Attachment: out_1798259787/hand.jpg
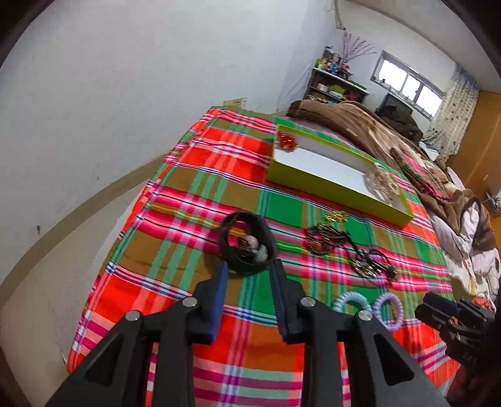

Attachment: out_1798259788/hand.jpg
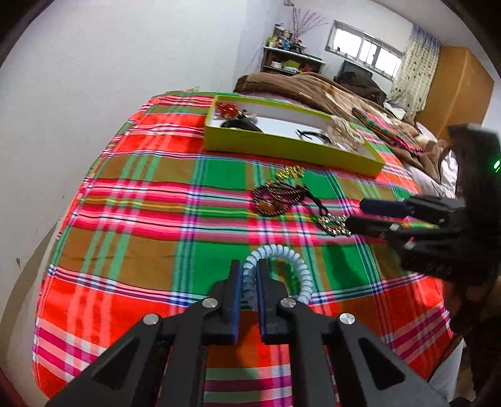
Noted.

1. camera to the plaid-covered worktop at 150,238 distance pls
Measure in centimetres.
14.0 cm
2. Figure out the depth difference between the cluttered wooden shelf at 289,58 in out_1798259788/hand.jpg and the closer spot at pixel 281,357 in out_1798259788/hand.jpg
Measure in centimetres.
163.2 cm
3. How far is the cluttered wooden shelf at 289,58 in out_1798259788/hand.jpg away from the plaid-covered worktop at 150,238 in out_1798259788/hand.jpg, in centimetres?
258.2 cm
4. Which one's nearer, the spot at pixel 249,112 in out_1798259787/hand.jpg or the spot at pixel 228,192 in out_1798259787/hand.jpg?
The spot at pixel 228,192 in out_1798259787/hand.jpg
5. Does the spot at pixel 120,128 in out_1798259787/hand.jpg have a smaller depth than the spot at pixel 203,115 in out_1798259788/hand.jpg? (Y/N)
N
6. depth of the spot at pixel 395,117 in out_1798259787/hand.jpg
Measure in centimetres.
153.5 cm
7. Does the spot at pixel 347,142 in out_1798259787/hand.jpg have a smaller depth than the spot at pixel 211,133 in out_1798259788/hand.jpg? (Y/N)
N
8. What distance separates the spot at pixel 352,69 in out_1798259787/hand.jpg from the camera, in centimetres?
170.2 cm
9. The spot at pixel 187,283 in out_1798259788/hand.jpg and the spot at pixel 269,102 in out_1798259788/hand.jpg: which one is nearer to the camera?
The spot at pixel 187,283 in out_1798259788/hand.jpg
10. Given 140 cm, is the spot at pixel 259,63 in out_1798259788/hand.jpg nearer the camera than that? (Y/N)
N
